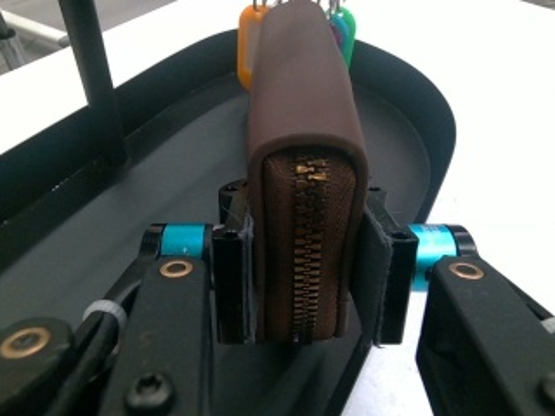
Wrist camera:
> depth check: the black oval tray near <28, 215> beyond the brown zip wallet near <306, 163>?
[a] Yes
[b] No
[a]
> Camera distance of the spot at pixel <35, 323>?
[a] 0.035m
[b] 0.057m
[b]
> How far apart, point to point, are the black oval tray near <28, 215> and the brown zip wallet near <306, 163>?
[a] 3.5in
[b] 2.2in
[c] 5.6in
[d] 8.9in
[c]
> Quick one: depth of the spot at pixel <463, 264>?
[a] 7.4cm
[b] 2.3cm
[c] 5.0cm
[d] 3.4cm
[a]
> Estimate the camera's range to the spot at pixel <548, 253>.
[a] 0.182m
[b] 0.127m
[a]
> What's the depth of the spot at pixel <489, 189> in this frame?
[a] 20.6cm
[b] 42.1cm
[a]
